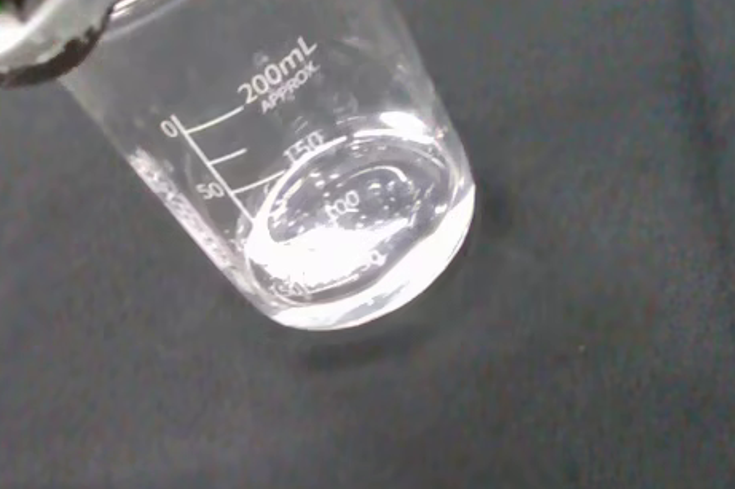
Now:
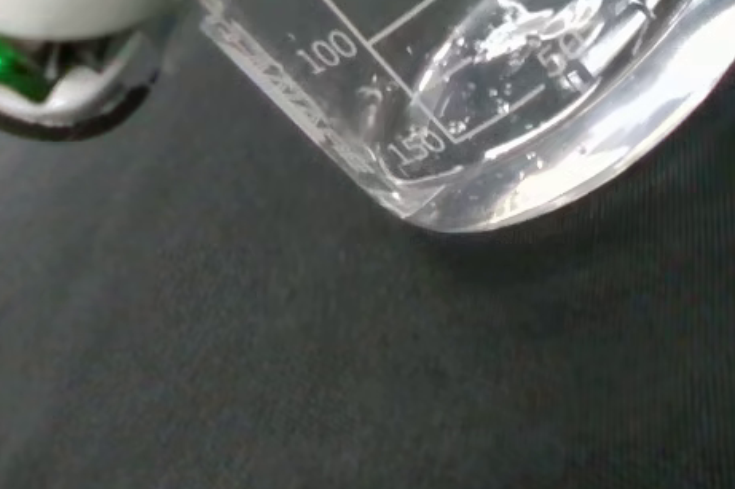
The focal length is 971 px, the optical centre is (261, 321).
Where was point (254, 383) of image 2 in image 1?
[161, 392]
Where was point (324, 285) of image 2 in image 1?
[208, 334]
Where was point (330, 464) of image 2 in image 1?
[219, 455]
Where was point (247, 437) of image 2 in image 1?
[159, 429]
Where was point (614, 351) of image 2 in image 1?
[379, 417]
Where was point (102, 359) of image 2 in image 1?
[26, 347]
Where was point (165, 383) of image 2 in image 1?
[87, 378]
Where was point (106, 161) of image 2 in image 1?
out of view
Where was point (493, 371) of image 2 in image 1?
[316, 416]
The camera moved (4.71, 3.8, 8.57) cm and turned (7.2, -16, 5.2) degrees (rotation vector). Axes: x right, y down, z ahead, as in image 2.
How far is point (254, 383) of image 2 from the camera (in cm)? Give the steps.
Match in image 1: (161, 392)
Lens distortion: small
Without the rotation = (161, 392) rotated by (-7.2, 16, -5.2) degrees = (448, 515)
Disparity in x = 448 − 254 = 194 px
Pixels from centre = 448 − 261 = 187 px
Depth = (focal length × move right − pixels from centre × move ahead) / disparity = (971 × 4.71 − 187 × 8.57) / 194 = (4573.41 − 1602.59) / 194 = 2970.82 / 194 = 15.3 cm
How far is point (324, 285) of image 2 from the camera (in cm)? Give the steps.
Match in image 1: (208, 334)
Lens distortion: small
Without the rotation = (208, 334) rotated by (-7.2, 16, -5.2) degrees = (491, 452)
Disparity in x = 491 − 324 = 167 px
Pixels from centre = 491 − 261 = 230 px
Depth = (focal length × move right − pixels from centre × move ahead) / disparity = (971 × 4.71 − 230 × 8.57) / 167 = (4573.41 − 1971.1) / 167 = 2602.31 / 167 = 15.6 cm
